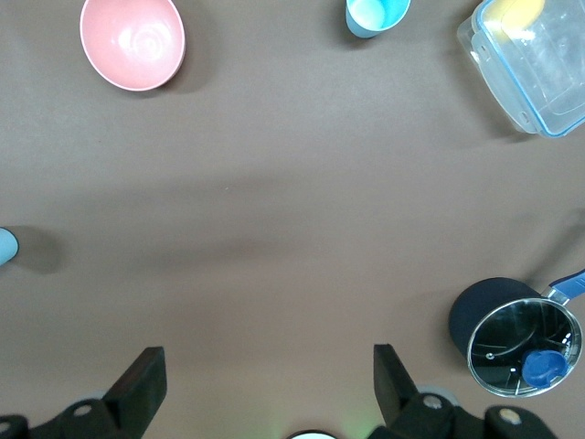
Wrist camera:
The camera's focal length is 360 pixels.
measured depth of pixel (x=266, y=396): 0.664 m
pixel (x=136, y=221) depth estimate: 0.578 m
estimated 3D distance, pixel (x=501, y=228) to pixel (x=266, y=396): 0.512 m
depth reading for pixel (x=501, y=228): 0.571 m
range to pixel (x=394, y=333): 0.625 m
